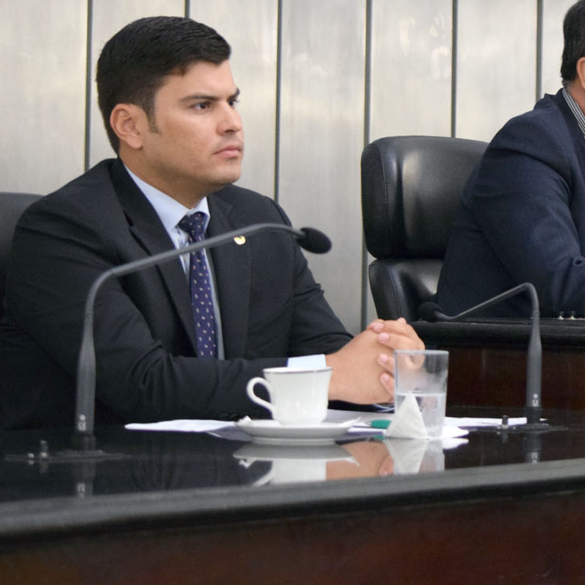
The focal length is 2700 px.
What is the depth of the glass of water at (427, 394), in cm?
382.8
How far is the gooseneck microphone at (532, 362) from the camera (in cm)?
400.4
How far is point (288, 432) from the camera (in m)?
3.720
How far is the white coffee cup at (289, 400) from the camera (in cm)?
378.4
